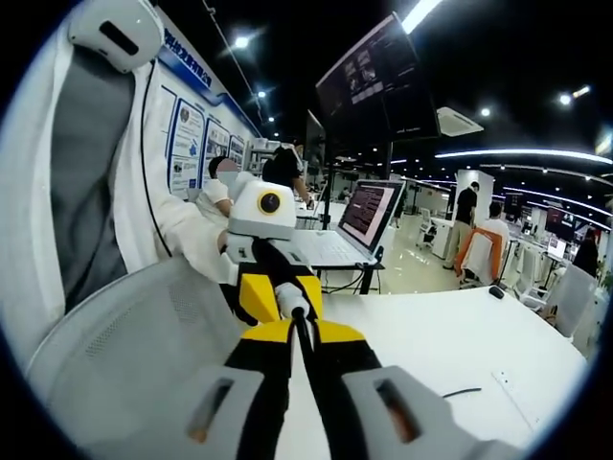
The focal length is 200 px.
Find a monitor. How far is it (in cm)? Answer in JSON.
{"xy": [369, 211], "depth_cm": 65.3}
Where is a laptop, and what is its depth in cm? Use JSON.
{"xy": [350, 244], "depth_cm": 69.3}
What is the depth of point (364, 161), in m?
3.943
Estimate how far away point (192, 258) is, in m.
0.258
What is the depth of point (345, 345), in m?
0.081
